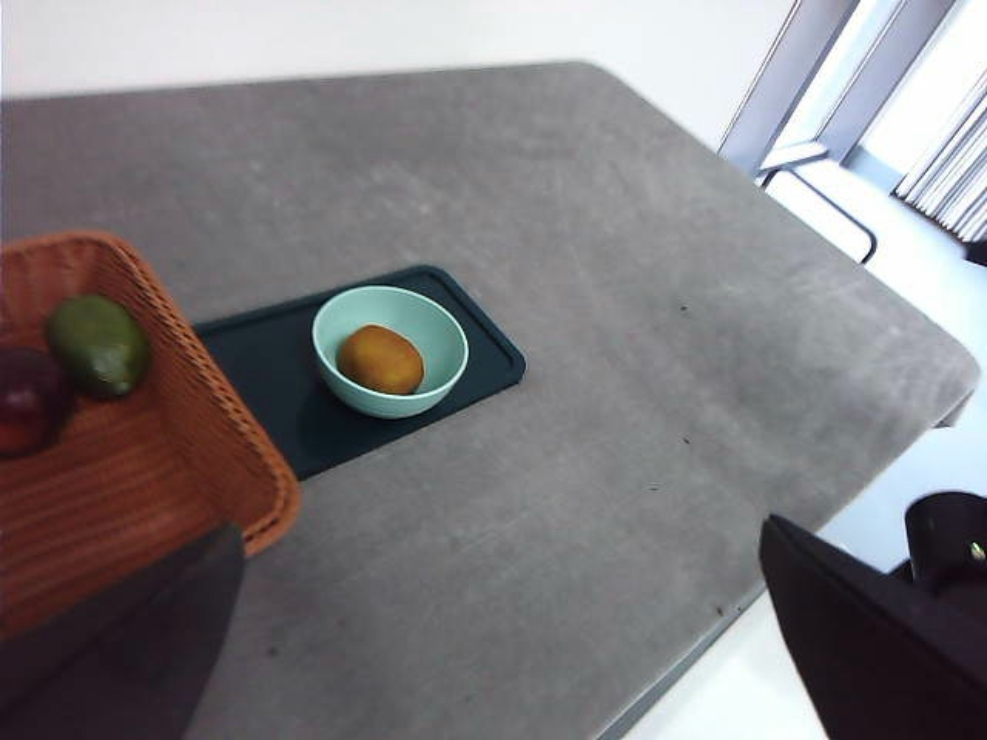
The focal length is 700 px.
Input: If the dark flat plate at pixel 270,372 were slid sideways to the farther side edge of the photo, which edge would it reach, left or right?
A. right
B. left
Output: A
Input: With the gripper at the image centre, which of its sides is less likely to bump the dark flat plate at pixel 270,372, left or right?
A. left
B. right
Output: B
